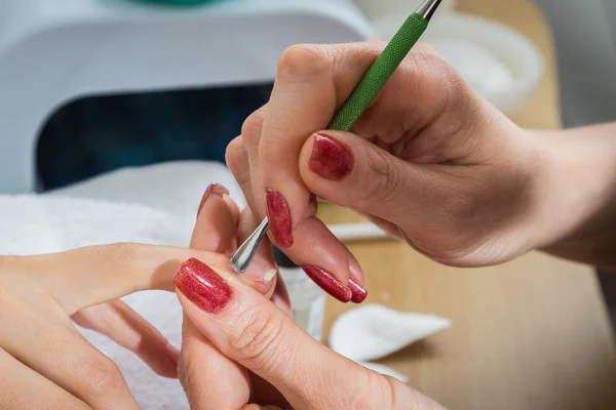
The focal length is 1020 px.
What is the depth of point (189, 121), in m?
0.561
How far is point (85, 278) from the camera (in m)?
0.332
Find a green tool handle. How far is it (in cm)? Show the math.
Pixel: (379, 73)
Opposite edges: (336, 129), (421, 16)
Apparent span = √((421 - 336)² + (129 - 16)²) = 141 px
True span ≈ 4.2 cm
Distance from the camera = focal length × true span / apparent span = 1020 × 4.2 / 141 = 30.4 cm
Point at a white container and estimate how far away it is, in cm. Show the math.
Pixel: (482, 54)
Opposite edges: (385, 15), (537, 83)
Apparent span = √((537 - 385)² + (83 - 15)²) = 167 px
True span ≈ 9.8 cm
Distance from the camera = focal length × true span / apparent span = 1020 × 9.8 / 167 = 59.9 cm
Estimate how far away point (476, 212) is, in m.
0.363
